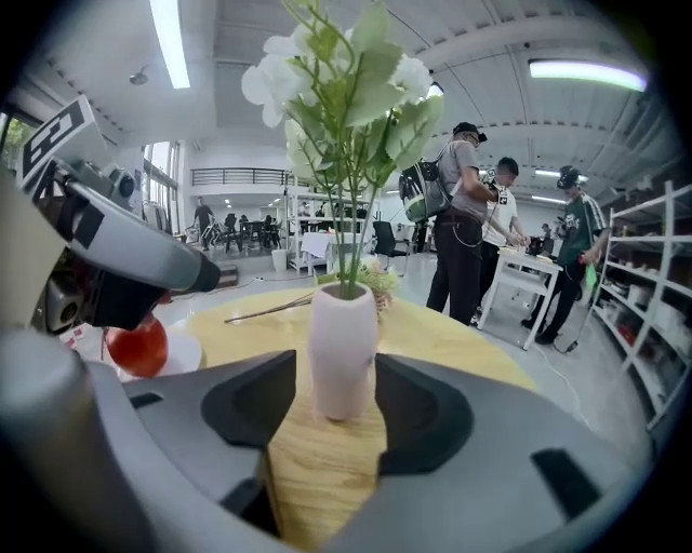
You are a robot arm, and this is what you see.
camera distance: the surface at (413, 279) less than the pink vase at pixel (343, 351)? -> Nope
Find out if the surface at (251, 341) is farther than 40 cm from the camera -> Nope
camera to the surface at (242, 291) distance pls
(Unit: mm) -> 2219 mm
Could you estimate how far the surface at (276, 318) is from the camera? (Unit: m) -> 0.301 m
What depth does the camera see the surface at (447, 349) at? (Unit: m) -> 0.233 m
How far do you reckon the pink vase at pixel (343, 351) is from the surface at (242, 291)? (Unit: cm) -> 254.9 cm
